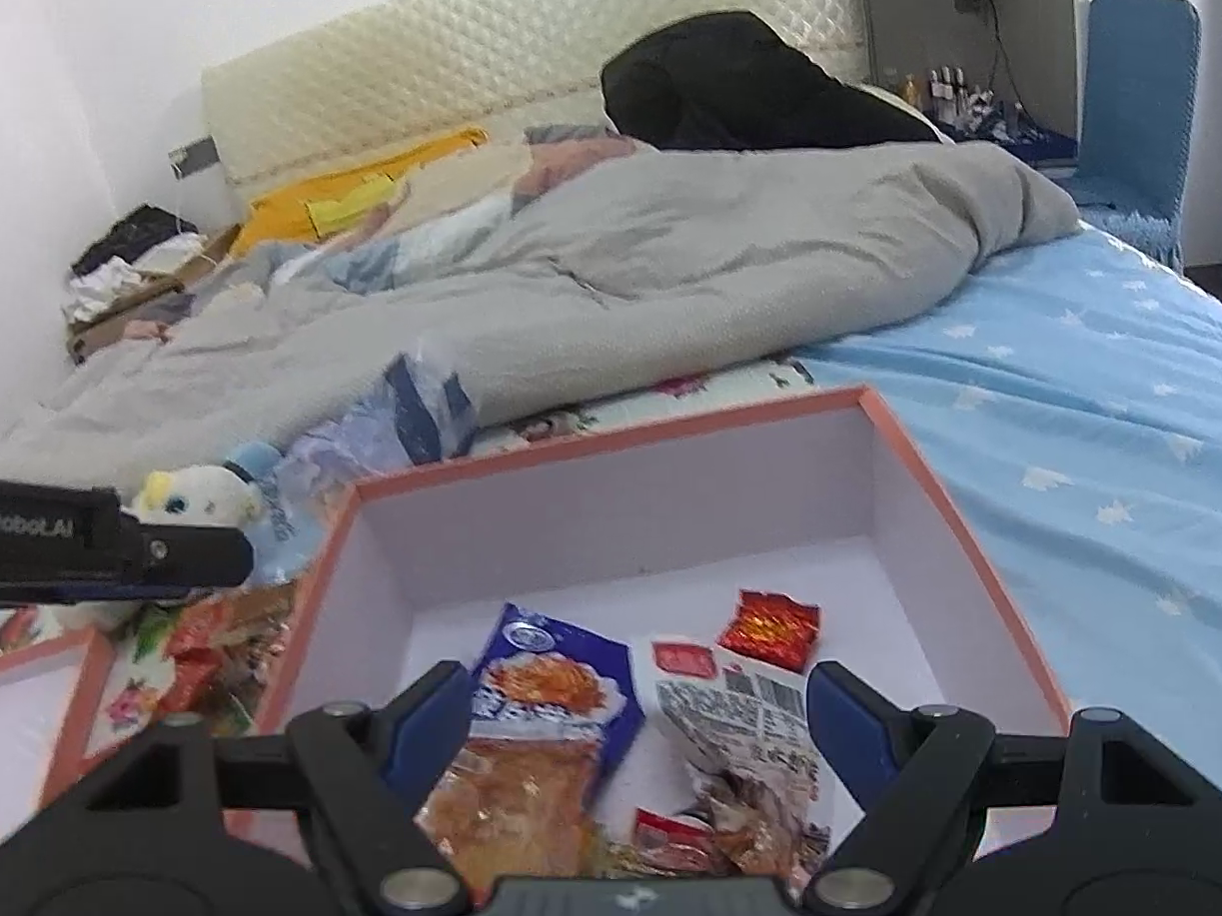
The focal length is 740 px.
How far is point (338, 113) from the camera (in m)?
1.671
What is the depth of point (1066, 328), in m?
0.667
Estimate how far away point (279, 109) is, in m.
1.644
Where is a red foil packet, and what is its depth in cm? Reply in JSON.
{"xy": [774, 630], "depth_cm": 42.0}
